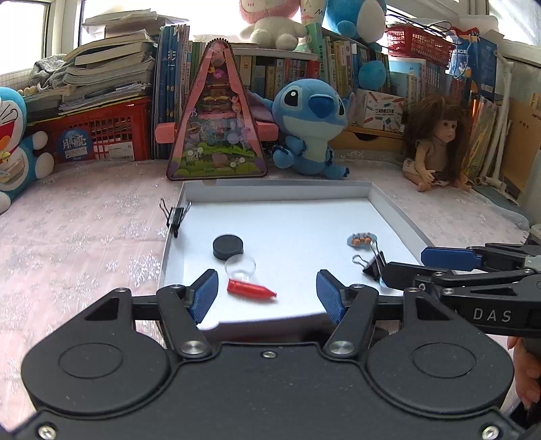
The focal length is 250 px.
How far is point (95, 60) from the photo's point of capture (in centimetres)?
33.4

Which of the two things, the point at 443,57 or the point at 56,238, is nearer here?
the point at 56,238

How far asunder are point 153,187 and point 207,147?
0.116 metres

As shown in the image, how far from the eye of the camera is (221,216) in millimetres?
329

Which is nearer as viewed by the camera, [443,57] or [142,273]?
[142,273]

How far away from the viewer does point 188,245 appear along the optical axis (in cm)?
27.3

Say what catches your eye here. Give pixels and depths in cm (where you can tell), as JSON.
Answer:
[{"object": "clear round lid", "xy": [241, 267]}, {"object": "black binder clip", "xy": [374, 262], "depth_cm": 25.6}, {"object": "white tray", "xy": [399, 217], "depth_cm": 32.9}, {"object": "black disc", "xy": [227, 247], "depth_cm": 26.3}]

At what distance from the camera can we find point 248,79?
1.620 feet

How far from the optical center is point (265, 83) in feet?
1.705

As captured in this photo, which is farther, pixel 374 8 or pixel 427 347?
pixel 374 8

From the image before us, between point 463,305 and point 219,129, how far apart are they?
1.375 ft

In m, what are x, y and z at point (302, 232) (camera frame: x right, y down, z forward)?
(0.042, 0.024, 0.316)

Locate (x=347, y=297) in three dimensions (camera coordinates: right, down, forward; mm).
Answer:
(32, 34, 96)

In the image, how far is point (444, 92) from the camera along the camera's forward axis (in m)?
0.561

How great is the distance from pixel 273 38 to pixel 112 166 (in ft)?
1.483

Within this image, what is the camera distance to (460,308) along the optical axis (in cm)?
9.3

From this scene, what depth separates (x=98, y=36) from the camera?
39.3 centimetres

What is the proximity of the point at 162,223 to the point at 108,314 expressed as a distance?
0.807 ft
